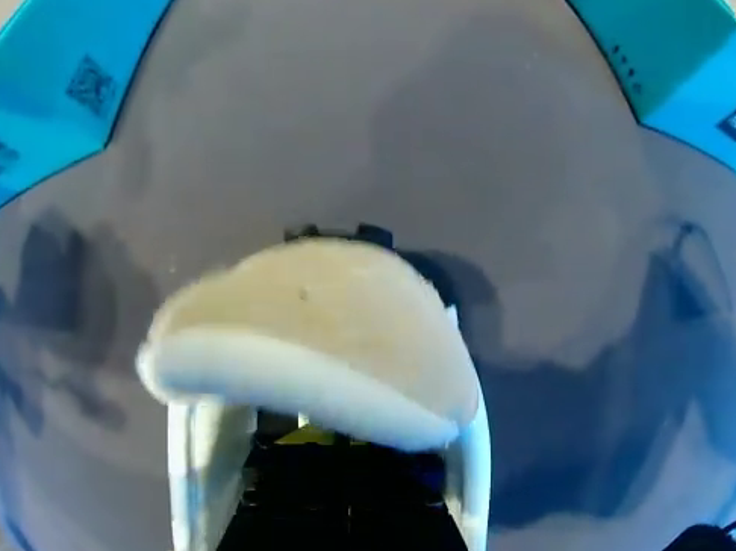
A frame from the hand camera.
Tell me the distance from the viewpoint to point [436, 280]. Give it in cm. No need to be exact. The depth is 15cm.
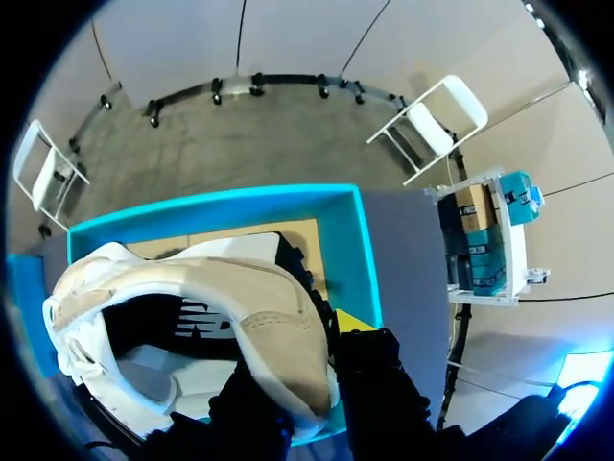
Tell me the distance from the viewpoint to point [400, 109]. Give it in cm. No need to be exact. The depth is 162cm.
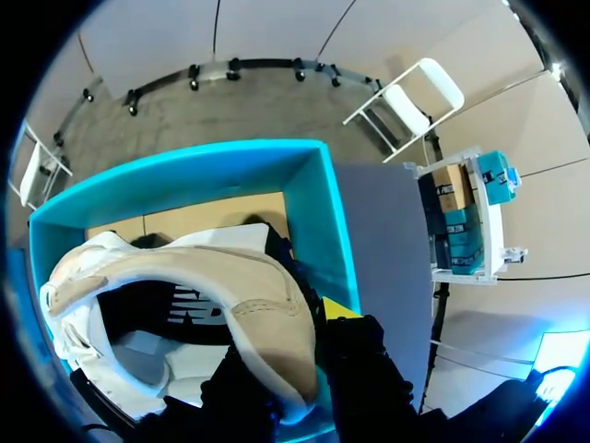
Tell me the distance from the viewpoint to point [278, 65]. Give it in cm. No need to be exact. The depth is 119cm.
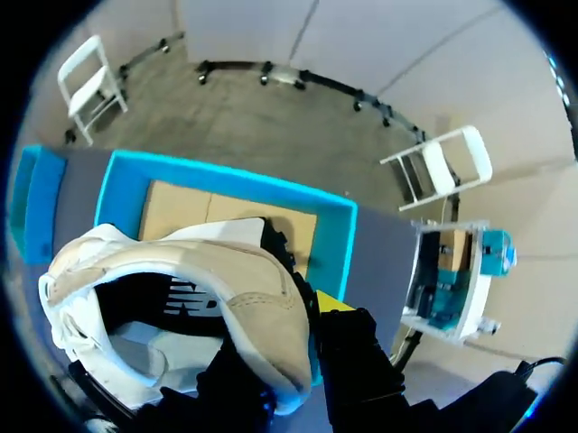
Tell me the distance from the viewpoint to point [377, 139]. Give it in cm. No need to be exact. The depth is 145cm.
